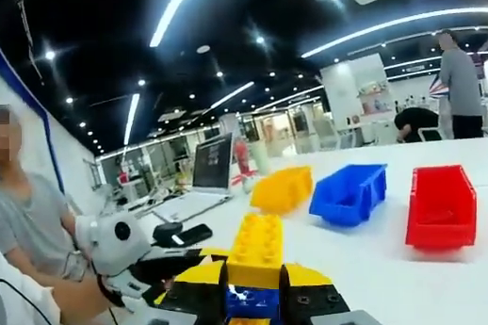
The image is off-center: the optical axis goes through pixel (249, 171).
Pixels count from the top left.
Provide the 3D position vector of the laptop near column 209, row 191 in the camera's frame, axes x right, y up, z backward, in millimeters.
(-185, -91, -837)
